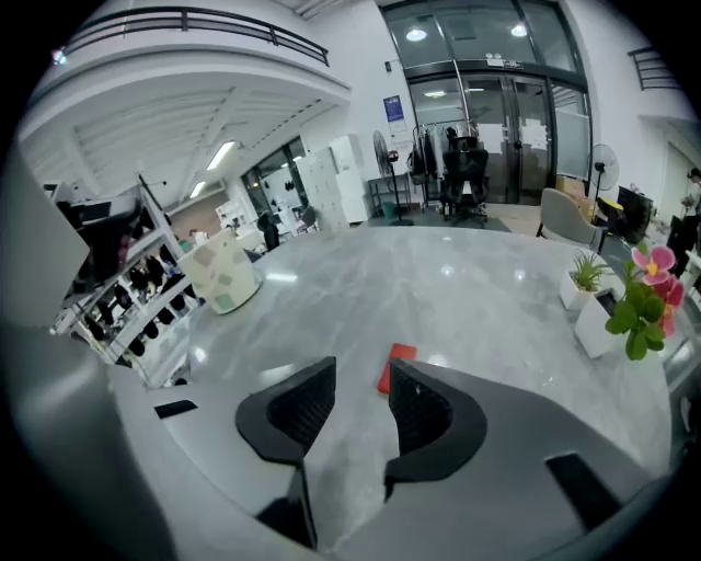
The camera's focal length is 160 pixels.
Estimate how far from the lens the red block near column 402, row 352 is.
7.5 in

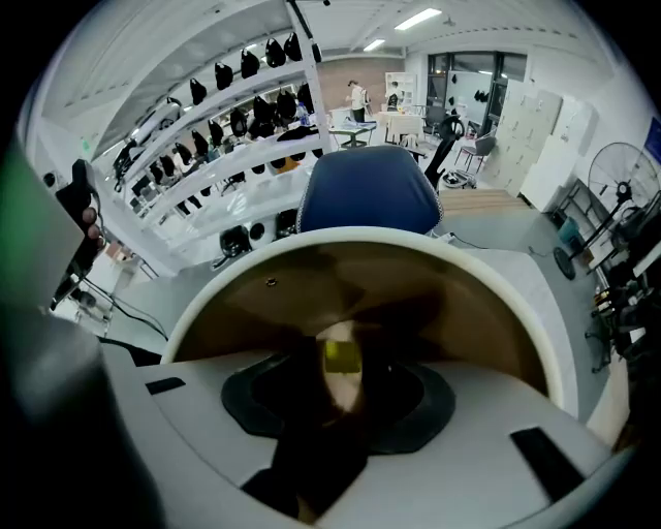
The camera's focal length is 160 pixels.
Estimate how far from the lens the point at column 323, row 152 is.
31.8 in

